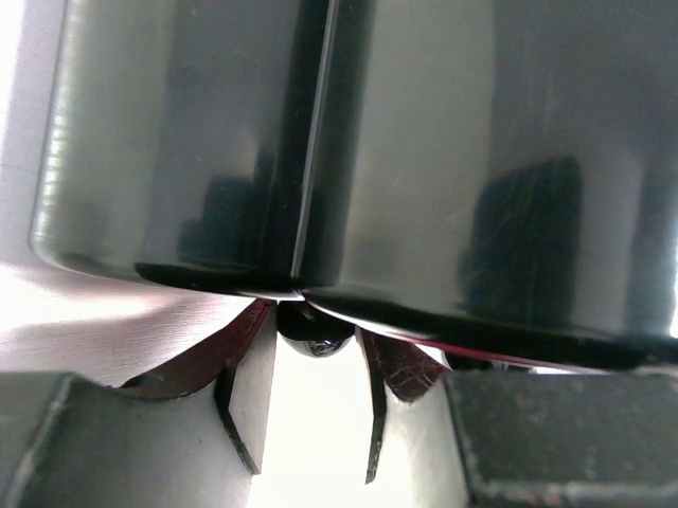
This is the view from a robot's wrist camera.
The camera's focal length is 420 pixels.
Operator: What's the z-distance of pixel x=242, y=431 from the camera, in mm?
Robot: 97
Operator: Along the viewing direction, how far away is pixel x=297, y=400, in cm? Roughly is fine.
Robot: 23
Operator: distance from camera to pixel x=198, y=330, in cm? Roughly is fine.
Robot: 14
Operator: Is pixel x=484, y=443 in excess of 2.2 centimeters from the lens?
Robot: Yes.
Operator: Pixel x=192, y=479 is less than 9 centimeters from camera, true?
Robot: Yes.
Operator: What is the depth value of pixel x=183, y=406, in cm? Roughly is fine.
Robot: 6
